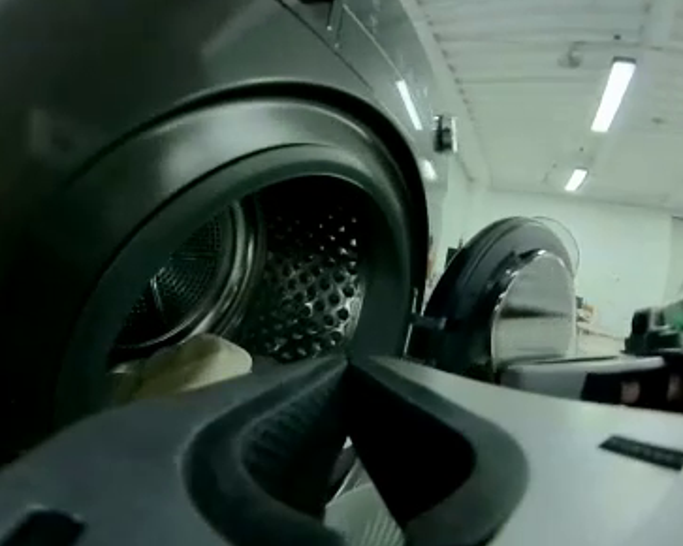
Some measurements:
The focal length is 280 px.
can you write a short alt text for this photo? gripper in front of an open laundry machine
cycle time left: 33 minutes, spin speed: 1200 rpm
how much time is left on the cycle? 33 minutes
The point at (113, 17) is how far from the camera (cm)? Round it. Digits only. 6
What's the camera's distance to the open drum at (288, 277) (cm)? Round it. Digits only. 60
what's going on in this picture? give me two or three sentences a gripper with two dark jaws is right in front of a dark front-loading washer or dryer with its round door swung open. inside the perforated metal drum there's something pale beige near the bottom. the background is a bright room with white walls and ceiling lights.
The point at (456, 23) and the point at (399, 121): which one is nearer to the camera? point at (399, 121)
Is the point at (125, 298) nearer to the point the photo was taken from than the point at (501, 10)? (yes/no) yes
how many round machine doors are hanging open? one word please one
